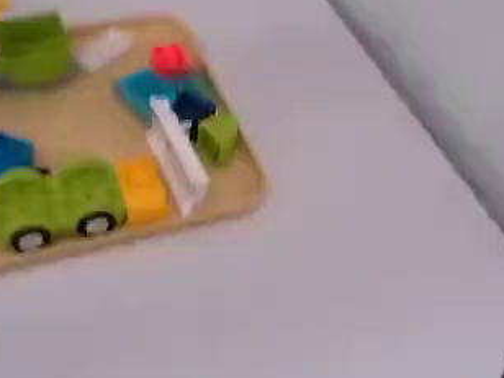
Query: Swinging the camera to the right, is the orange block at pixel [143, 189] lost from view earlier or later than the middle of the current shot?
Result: Earlier.
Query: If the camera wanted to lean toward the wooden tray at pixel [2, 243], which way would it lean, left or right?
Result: Left.
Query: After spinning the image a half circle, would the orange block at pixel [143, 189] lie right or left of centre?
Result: Right.
